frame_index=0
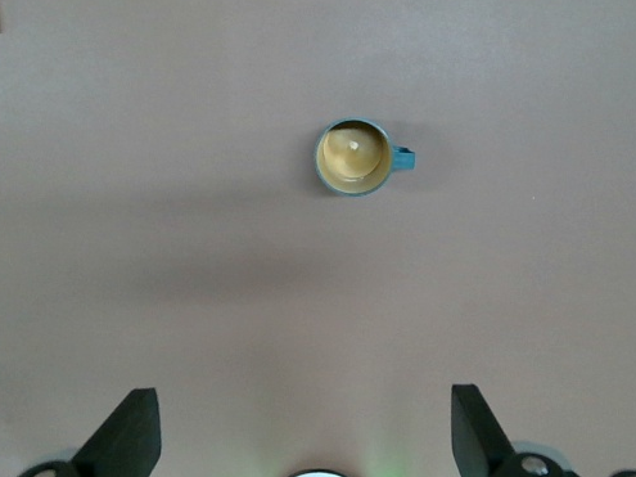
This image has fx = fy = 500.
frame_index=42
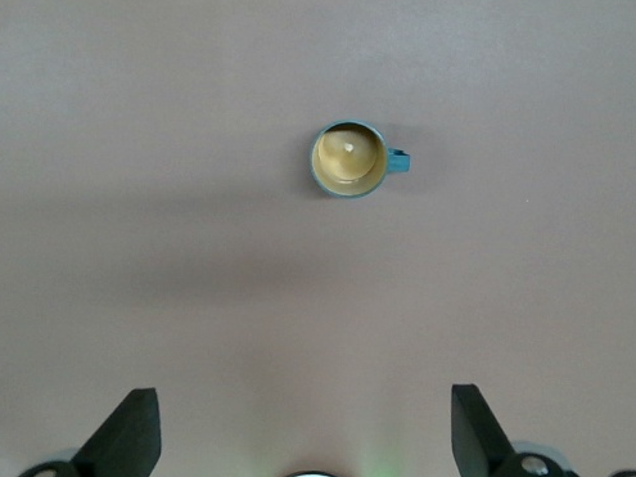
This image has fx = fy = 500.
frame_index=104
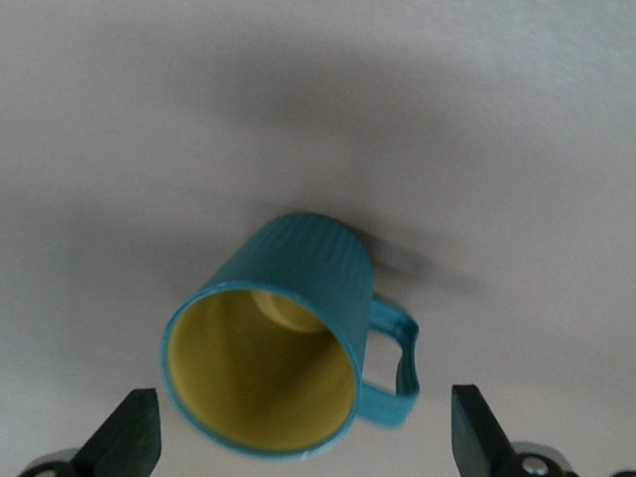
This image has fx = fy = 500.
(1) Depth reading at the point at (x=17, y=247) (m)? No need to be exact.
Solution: 0.32 meters.
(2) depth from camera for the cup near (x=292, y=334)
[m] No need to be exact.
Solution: 0.29 meters.
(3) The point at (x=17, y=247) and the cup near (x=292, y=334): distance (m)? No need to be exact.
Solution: 0.18 meters.
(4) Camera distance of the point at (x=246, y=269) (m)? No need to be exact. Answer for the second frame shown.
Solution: 0.65 meters.
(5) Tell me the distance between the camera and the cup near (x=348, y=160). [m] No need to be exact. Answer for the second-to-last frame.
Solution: 0.58 meters.
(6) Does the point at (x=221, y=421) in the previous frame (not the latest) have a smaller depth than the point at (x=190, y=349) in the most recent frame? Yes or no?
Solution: No.
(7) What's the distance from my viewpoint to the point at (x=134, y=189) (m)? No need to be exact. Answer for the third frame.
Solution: 0.29 meters.
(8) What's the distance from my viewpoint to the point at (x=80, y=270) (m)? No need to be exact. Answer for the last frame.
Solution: 0.32 meters.
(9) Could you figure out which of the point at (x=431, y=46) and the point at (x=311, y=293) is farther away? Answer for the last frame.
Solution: The point at (x=431, y=46).
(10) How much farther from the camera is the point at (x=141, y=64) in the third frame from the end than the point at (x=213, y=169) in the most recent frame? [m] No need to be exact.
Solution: 0.32 meters.
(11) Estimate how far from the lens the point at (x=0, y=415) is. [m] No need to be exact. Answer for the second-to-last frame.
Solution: 0.73 meters.
